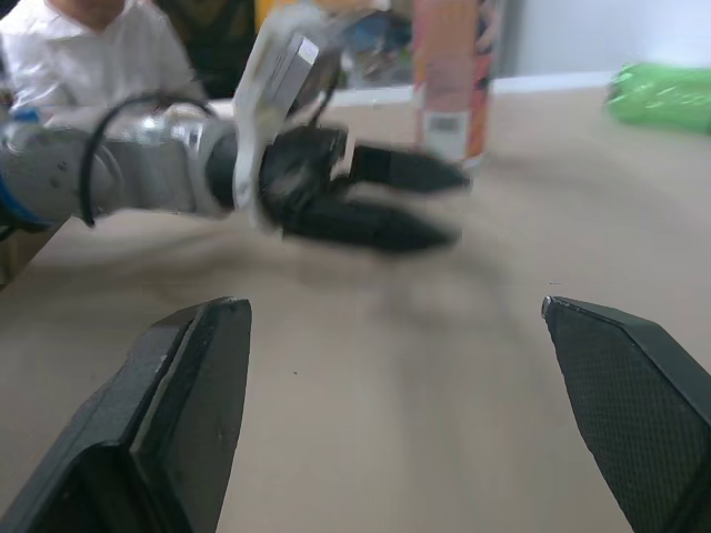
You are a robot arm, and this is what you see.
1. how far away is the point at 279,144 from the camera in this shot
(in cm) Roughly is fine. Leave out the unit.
23
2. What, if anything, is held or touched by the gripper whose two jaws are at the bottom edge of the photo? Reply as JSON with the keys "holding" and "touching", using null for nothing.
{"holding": null, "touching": null}
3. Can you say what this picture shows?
A grey robot arm with a black two-fingered gripper reaches over a beige table, seen from between another gripper's dark open jaws, with a tall colourful container, a shiny green item and a person in a white shirt behind.
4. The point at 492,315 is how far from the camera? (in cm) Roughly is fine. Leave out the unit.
22
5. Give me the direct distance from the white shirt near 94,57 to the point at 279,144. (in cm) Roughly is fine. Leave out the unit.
95
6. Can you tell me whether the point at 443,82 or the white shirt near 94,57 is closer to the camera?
point at 443,82
